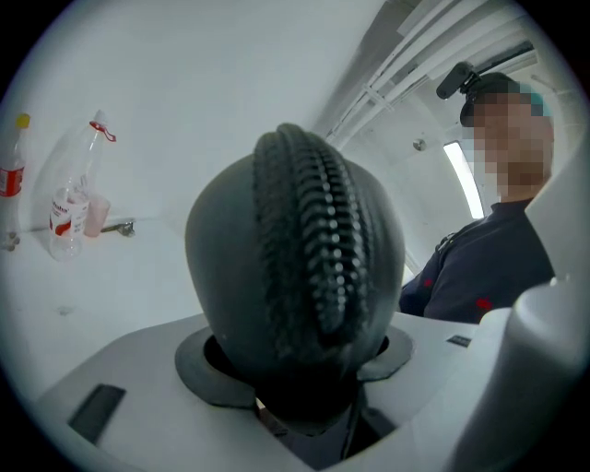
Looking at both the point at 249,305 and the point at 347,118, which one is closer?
the point at 249,305

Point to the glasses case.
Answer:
(295,268)

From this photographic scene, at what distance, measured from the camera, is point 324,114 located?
6.057 feet

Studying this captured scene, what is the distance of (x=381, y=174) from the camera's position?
229.9 centimetres

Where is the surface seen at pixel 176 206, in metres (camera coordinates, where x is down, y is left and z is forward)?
(-0.155, 0.646, 0.609)

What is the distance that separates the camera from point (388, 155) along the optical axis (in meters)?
2.248

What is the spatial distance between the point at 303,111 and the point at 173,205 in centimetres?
140.3

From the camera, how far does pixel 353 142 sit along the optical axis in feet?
6.929

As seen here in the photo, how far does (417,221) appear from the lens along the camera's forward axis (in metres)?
2.585

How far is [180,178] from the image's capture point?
1.649ft

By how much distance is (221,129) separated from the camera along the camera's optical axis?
20.35 inches

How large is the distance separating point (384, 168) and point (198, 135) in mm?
2996

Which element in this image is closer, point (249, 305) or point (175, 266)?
point (249, 305)

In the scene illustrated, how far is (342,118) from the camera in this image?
63.19 inches

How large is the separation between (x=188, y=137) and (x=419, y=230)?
4.021 m

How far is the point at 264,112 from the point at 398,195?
2.899 meters

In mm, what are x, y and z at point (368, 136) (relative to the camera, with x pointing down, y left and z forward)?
(-1898, -1388, 2160)
